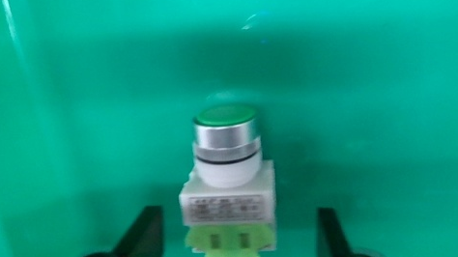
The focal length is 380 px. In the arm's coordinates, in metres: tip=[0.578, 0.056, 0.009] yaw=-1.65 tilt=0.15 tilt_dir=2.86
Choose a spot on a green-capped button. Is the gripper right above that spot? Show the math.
Green-capped button: at (229, 190)
Spot straight below the gripper: (239, 224)
Error right in the picture ≈ -0.002 m
Error up in the picture ≈ 0.022 m
Picture right, in the arm's axes = (cos(yaw), sin(yaw)) = (cos(-1.65), sin(-1.65)) = (-0.079, -0.997)
Picture up, in the arm's axes = (-sin(yaw), cos(yaw)) = (0.997, -0.079)
Move = error right × picture right + error up × picture up = -0.002 × (-0.079, -0.997) + 0.022 × (0.997, -0.079) = (0.022, 0.000) m
Target = tip + move = (0.578, 0.056) + (0.022, 0.000) = (0.600, 0.056) m
Length of the move = √(0.022² + 0.000²) = 0.022 m
Lined up (within 0.02 m)? 0.022 ≥ 0.02, so no
